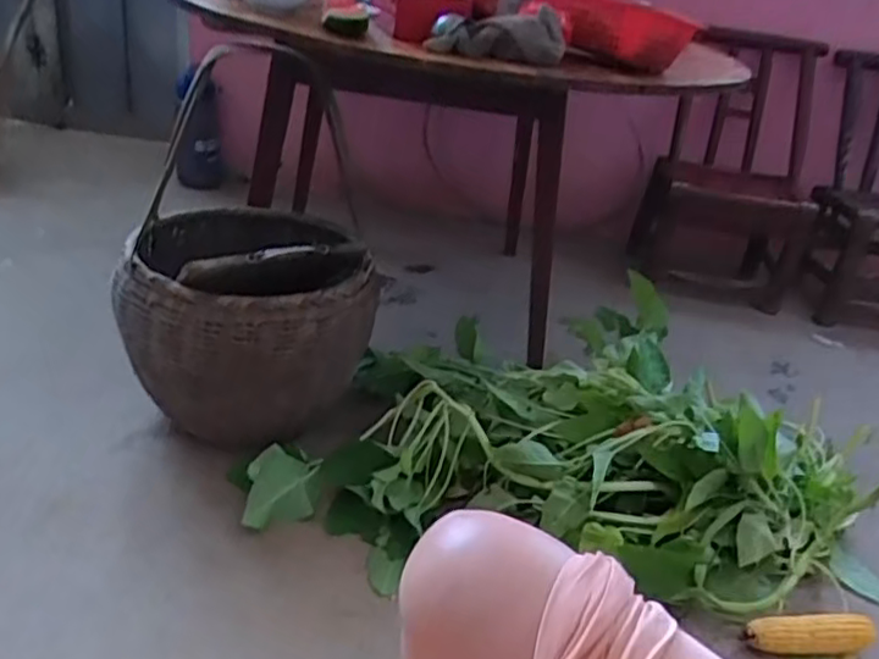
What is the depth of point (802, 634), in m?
1.01
